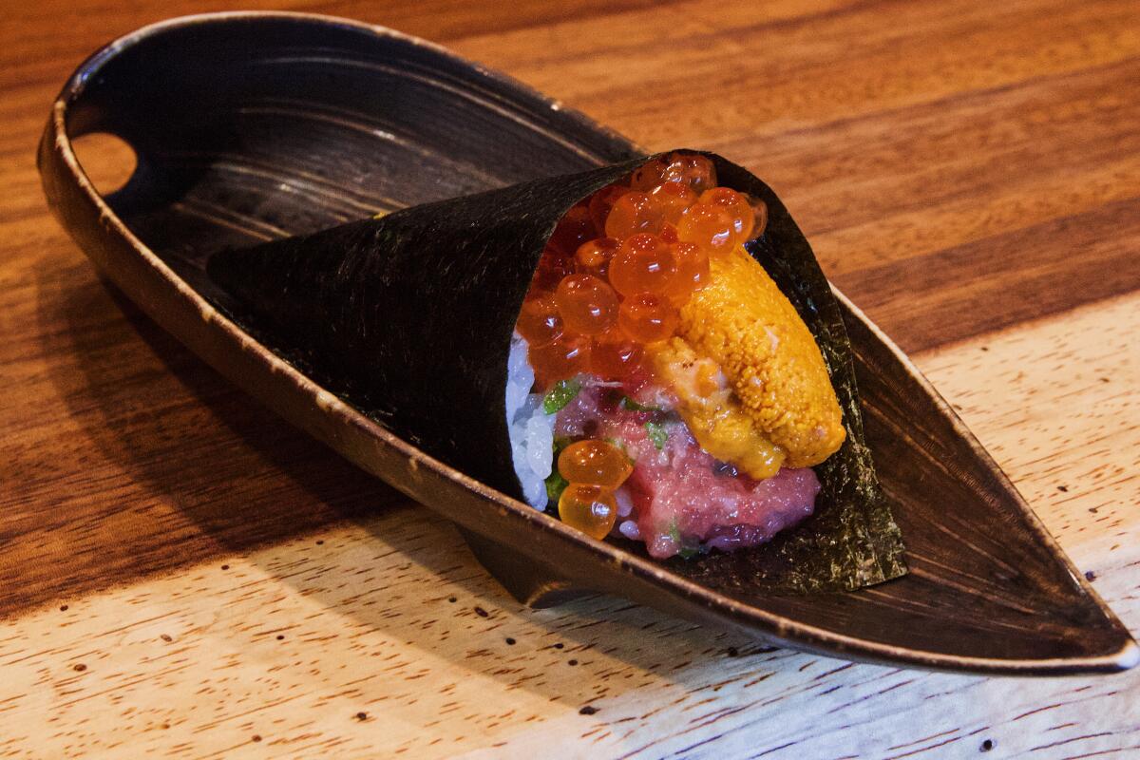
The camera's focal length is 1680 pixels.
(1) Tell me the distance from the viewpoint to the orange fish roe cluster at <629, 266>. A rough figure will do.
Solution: 0.20 m
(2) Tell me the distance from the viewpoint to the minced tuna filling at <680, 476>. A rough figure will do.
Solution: 0.20 m
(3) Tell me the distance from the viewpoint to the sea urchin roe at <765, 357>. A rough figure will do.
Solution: 0.20 m
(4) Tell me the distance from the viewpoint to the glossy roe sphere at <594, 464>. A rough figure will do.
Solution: 0.20 m
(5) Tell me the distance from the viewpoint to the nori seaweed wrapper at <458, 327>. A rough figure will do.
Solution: 0.20 m
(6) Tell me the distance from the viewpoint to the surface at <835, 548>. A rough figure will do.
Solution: 0.20 m
